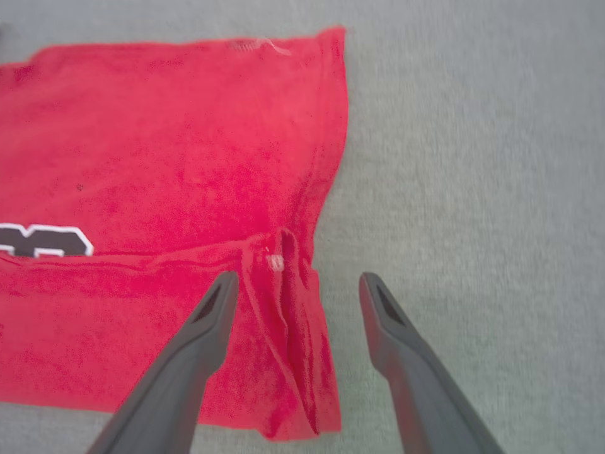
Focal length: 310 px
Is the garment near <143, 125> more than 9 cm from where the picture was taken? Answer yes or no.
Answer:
yes
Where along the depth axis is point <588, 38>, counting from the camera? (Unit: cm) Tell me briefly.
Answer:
Point <588, 38> lies at roughly 22.8 cm from the camera.
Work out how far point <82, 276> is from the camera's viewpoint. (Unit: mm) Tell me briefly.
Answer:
Along the camera's viewing axis, point <82, 276> is 162 mm out.
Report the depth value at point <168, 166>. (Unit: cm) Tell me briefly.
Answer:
Point <168, 166> sits 18.0 cm from the camera.
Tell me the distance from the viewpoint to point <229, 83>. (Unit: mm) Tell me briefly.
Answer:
Point <229, 83> is at a depth of 201 mm.
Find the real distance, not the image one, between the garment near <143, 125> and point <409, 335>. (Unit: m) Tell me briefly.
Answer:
A string stretched from the garment near <143, 125> to point <409, 335> would measure 0.194 m.
